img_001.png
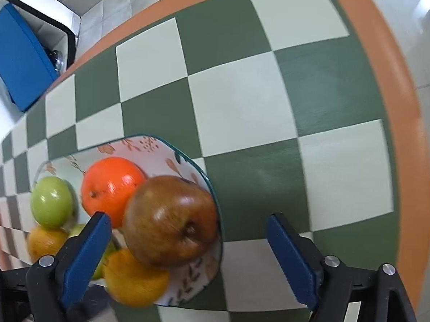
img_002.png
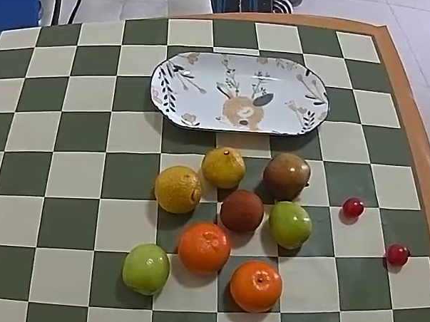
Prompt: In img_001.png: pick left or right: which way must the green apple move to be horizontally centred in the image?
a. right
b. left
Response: a

